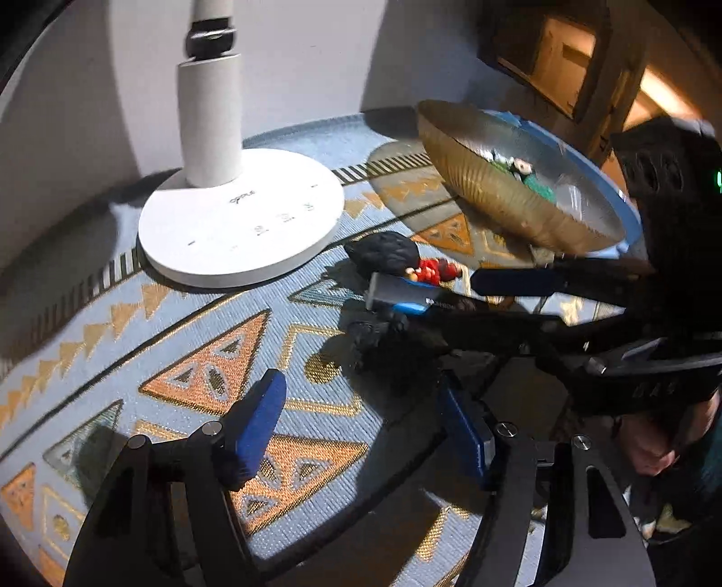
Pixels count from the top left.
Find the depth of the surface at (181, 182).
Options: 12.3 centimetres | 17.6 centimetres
17.6 centimetres
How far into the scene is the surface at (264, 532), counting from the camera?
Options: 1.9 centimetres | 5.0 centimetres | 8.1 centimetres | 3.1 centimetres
8.1 centimetres
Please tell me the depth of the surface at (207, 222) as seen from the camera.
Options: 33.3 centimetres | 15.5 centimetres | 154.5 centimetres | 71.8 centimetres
15.5 centimetres
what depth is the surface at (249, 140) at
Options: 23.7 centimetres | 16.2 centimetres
23.7 centimetres
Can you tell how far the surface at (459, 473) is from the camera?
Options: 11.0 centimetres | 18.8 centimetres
11.0 centimetres
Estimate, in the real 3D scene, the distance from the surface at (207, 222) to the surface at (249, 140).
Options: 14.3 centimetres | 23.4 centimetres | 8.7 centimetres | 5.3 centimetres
14.3 centimetres
